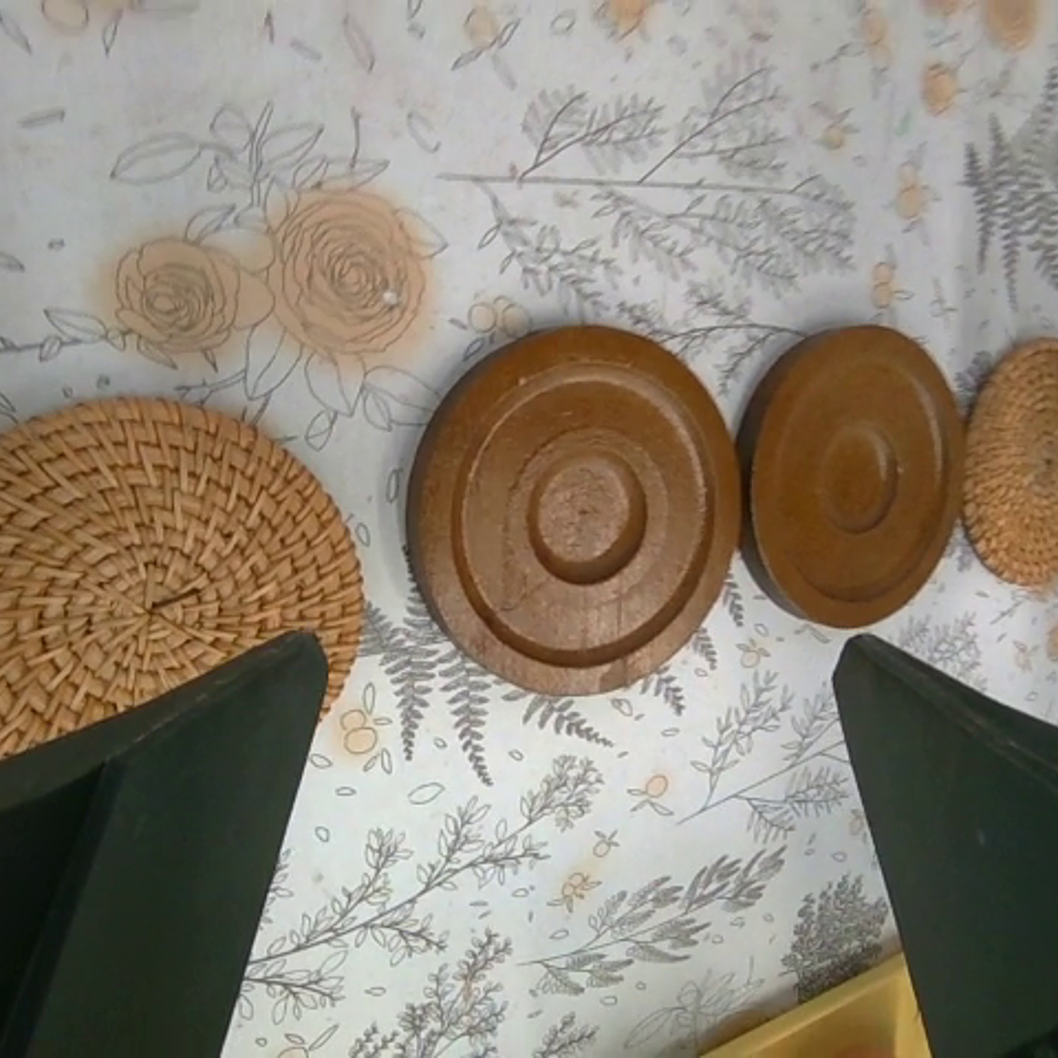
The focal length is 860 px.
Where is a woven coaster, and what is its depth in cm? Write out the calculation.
Position in the image: (1041, 424)
Opposite edges: (1031, 585), (1045, 341)
Span in pixels = √((1045 - 1031)² + (585 - 341)²) = 244 px
Physical span ≈ 10.6 cm
Depth = focal length × physical span / span in pixels = 860 × 10.6 / 244 = 37.4 cm
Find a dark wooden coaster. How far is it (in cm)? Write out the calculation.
Position in the image: (576, 474)
Opposite edges: (574, 327), (574, 693)
Span in pixels = 693 - 327 = 366 px
Physical span ≈ 10.6 cm
Depth = focal length × physical span / span in pixels = 860 × 10.6 / 366 = 24.9 cm
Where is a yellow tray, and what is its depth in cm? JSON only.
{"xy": [869, 1015], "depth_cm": 36.3}
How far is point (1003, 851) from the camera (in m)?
0.09
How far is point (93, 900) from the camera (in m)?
0.08
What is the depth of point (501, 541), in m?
0.24
